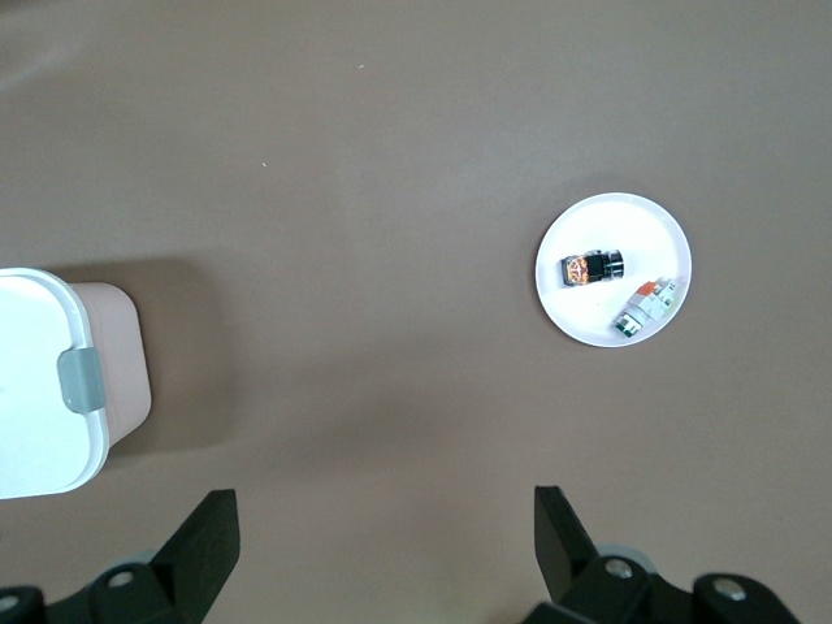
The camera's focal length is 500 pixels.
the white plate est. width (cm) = 19
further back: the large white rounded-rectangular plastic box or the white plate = white plate
